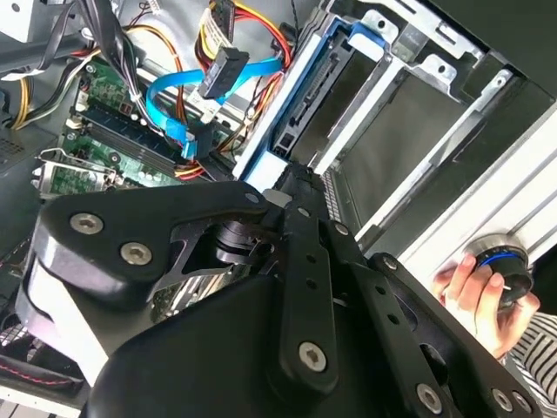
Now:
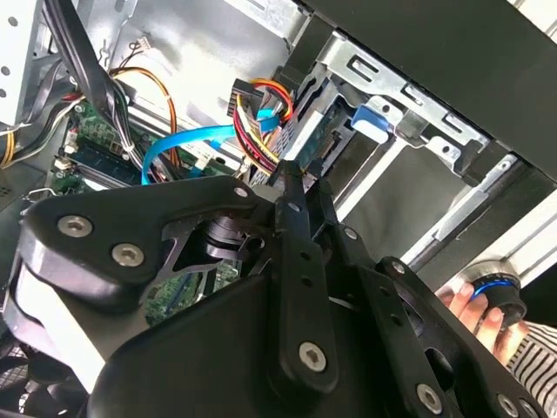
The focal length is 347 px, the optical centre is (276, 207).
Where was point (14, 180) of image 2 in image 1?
[26, 142]
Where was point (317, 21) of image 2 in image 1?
out of view
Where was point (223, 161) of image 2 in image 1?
[228, 125]
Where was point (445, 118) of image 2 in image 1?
[438, 28]
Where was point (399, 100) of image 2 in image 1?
[394, 9]
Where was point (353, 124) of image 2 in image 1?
[349, 41]
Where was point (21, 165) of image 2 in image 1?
[33, 127]
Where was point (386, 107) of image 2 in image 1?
[382, 23]
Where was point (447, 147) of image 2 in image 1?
[443, 67]
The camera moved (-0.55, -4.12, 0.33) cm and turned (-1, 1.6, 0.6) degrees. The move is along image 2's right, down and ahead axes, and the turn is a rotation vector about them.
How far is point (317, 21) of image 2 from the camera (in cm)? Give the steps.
Same point in image 1: out of view, so can't triangulate
Depth by eye ≈ 12.0 cm
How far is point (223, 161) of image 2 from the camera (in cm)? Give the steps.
Same point in image 1: (228, 125)
Lens distortion: small
Corrected for the turn = (228, 125) rotated by (1, -1.6, -0.6) degrees = (217, 119)
Parallax in y = 119 − 161 = -42 px
Pixels from centre = 119 − 207 = -88 px
Depth = (focal length × move down − pixels from centre × move ahead) / parallax = (347 × (-4.12) − (-88) × 0.33) / (-42) = (-1429.64 − (-29.04)) / (-42) = -1400.6 / (-42) = 33.3 cm
